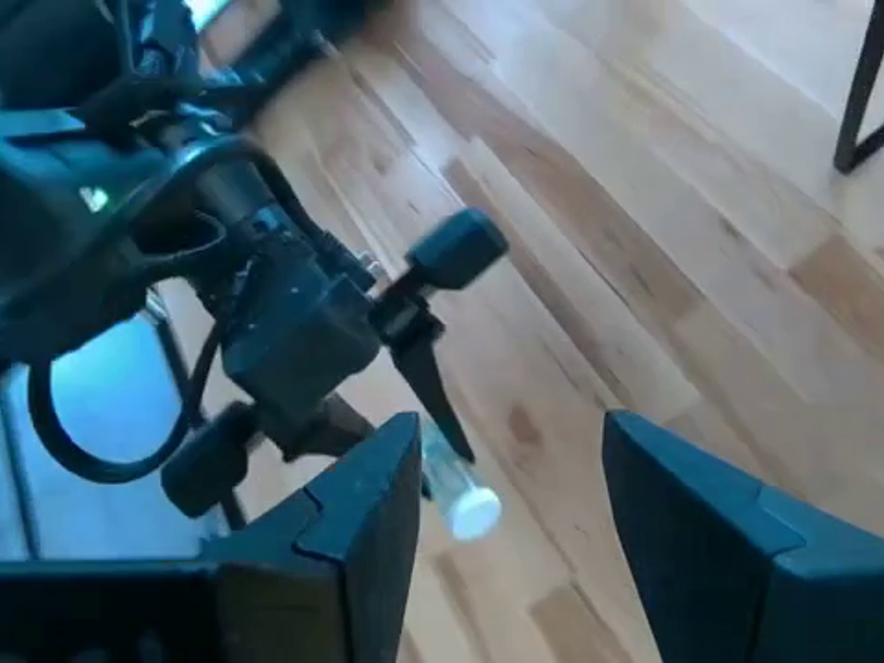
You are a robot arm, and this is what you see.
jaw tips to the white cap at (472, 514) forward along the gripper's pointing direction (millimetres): 149
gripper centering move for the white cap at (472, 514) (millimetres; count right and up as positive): (-7, -132)
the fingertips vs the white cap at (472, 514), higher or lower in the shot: higher
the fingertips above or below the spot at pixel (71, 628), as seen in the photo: above
